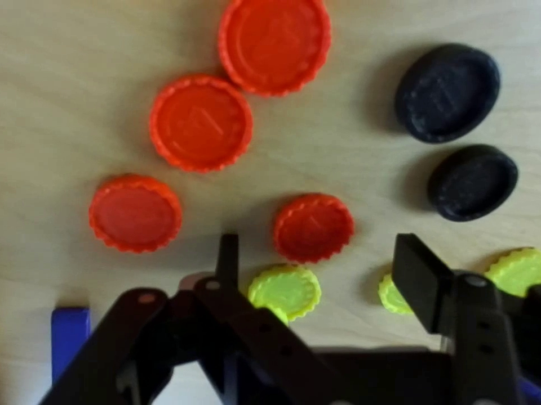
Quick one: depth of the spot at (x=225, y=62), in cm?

~12 centimetres

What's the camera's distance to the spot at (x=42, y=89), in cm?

~12 centimetres

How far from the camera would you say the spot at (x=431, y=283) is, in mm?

~138 millimetres

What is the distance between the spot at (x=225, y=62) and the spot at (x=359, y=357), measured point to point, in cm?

~8 centimetres

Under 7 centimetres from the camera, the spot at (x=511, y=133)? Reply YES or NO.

NO

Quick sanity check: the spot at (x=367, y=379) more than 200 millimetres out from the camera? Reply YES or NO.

NO

